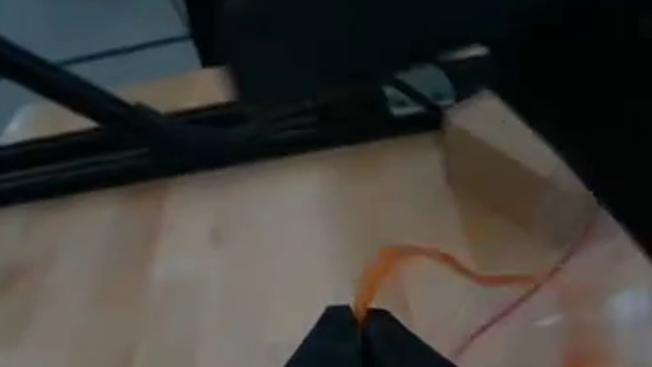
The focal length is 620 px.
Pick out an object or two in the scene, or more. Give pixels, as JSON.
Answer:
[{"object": "orange band", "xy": [387, 274]}]

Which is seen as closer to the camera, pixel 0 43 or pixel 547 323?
pixel 547 323

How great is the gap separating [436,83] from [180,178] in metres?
0.22

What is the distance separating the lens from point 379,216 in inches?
17.13

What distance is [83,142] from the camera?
1.789 feet

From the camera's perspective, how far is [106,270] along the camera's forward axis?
0.44 meters

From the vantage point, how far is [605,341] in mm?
329

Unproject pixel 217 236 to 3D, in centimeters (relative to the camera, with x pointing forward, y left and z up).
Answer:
(45.0, 8.0, -3.9)

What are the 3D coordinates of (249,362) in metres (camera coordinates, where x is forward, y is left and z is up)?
(0.356, 0.045, -0.105)

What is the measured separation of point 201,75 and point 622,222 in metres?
0.54

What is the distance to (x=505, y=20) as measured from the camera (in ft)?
0.32

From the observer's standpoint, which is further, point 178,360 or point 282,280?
point 282,280

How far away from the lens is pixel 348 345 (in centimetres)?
8.7

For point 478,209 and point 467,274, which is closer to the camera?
point 467,274

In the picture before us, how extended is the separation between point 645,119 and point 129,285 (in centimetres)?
36.3

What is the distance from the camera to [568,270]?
37.1 cm

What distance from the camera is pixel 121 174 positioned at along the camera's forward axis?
0.52 meters

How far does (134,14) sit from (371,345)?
262.7 cm
